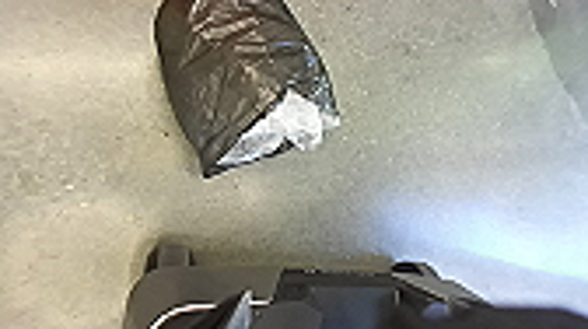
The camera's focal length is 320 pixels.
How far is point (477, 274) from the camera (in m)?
1.018
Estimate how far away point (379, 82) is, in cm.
86.8
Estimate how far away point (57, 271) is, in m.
0.572
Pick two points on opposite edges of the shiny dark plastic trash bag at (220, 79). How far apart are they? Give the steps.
Physical size ≈ 26.1 cm
Edges: (168, 94), (316, 53)
Size in the image = √((316 - 168)² + (94 - 53)²) = 154 px
